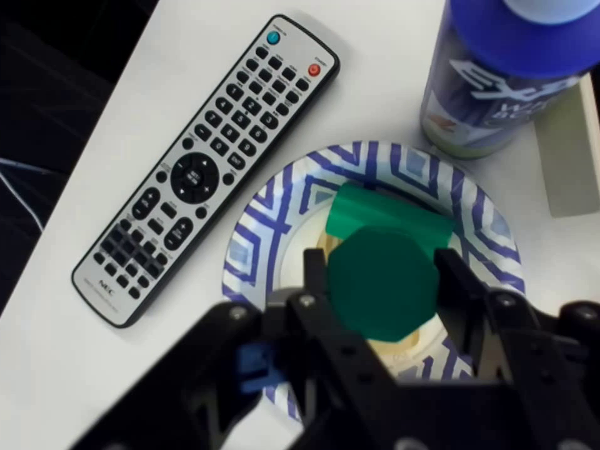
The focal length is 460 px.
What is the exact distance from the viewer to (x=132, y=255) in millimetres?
272

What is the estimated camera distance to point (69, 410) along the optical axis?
0.30 m

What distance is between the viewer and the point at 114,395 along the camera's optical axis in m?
0.29

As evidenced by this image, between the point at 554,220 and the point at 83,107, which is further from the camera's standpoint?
the point at 83,107

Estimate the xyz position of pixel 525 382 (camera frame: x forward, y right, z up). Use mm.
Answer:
(87, 43, -30)

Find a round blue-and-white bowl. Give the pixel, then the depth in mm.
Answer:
[249,250], 246 mm

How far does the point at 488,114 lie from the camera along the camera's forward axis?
0.17 metres

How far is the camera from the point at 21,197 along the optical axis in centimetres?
119.3

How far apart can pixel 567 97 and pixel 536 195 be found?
62 millimetres

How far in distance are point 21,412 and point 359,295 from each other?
26.9cm

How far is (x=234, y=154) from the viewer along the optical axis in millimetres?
262

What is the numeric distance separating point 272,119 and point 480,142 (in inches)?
4.40

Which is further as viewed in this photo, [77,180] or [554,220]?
[77,180]

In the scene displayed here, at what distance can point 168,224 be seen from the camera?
0.882 feet

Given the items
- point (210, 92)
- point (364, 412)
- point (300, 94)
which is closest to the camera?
point (364, 412)

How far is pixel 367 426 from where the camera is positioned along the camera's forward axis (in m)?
0.07

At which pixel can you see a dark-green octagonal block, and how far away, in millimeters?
[382,299], 162 millimeters

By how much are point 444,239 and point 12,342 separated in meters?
0.28

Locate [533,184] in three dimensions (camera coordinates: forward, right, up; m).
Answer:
(0.254, 0.128, 0.023)
